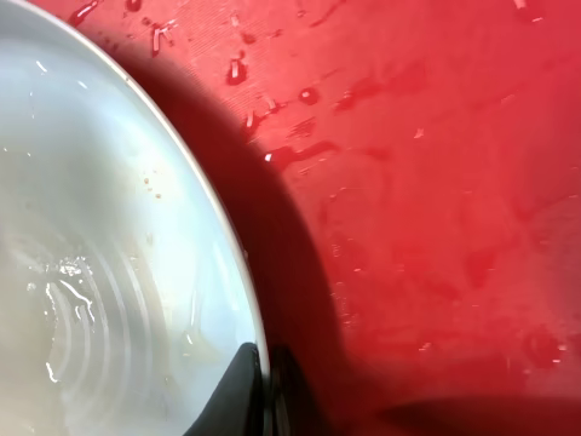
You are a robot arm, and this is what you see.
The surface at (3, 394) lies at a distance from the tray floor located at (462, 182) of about 15.5 cm.
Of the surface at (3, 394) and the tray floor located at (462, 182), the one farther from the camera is the surface at (3, 394).
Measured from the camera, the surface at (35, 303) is 11.7 cm away.
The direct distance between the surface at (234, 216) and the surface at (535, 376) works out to 7.5 cm.
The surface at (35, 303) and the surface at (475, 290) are 12.4 cm apart.
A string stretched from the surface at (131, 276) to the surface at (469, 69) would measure 9.4 cm.
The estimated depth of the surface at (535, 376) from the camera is 8.6 cm.
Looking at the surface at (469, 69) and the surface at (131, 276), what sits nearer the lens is the surface at (469, 69).
